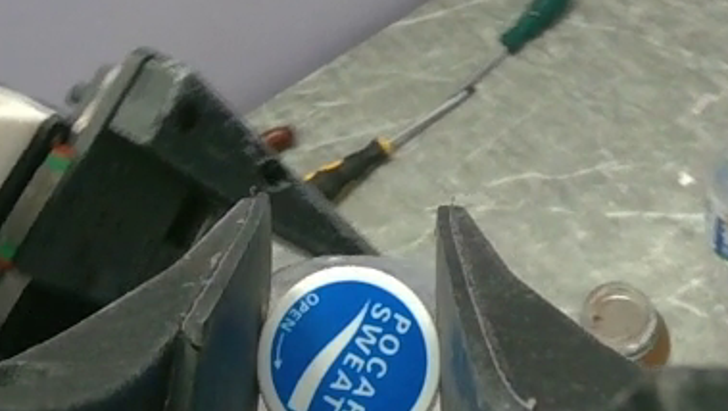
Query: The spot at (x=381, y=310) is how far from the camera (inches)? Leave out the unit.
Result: 5.3
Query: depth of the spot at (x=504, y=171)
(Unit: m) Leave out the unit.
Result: 0.712
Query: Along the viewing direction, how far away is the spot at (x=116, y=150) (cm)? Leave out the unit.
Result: 20.6
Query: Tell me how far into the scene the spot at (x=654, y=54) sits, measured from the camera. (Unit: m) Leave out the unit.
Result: 0.725
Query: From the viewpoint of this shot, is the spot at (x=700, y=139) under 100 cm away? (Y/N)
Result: Y
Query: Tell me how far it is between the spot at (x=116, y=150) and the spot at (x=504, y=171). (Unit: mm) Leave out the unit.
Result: 538
